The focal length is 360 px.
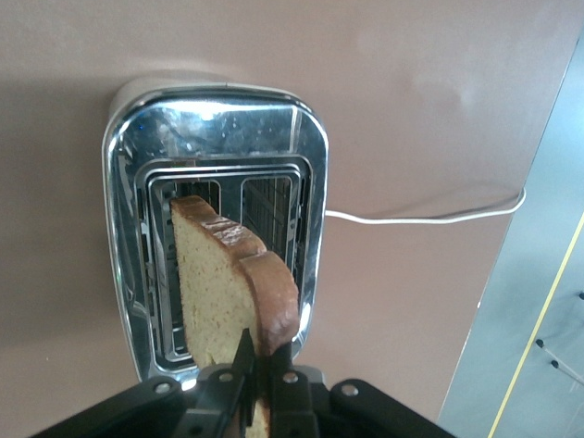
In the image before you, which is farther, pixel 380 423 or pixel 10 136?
pixel 10 136

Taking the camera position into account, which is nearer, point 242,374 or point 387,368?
point 242,374

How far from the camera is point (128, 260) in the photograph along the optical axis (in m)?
0.234

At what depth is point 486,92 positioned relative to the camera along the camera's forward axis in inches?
21.54

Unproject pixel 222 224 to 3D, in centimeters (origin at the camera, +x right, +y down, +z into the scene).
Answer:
(-3.6, 0.3, 18.8)

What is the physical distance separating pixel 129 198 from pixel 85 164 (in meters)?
0.184

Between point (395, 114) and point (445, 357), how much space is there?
1.909ft

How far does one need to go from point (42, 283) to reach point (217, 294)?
1.021ft

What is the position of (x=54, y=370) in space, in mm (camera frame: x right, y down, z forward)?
(-288, 184, 429)

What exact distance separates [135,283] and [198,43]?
253mm

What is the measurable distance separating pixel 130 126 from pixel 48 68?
191 millimetres

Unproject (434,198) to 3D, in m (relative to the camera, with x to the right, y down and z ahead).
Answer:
(0.235, -0.034, 0.588)

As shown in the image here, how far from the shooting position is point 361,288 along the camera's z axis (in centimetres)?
59.7

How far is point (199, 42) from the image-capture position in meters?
0.362

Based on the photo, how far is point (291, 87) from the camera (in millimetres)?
419

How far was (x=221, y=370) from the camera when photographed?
0.121 m

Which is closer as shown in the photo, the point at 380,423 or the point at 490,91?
the point at 380,423

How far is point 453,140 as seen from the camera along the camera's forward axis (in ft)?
1.824

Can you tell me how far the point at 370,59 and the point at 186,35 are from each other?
0.224 metres

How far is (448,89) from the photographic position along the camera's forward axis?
1.688ft

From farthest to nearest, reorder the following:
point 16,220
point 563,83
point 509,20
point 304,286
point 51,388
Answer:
point 563,83 > point 509,20 > point 51,388 > point 16,220 > point 304,286

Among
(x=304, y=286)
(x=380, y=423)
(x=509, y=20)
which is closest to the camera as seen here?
(x=380, y=423)

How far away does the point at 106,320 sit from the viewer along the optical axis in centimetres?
43.3
